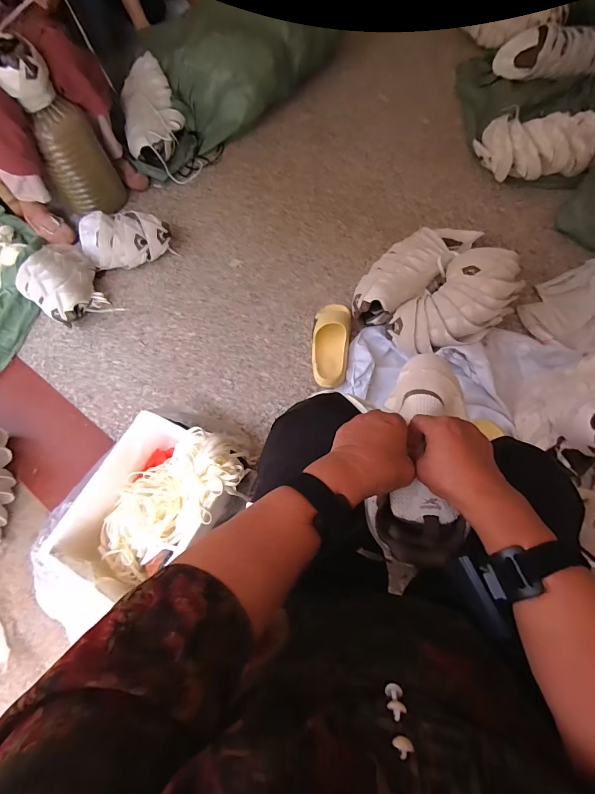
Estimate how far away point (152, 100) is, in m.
1.26
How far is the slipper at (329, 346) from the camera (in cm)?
99.3
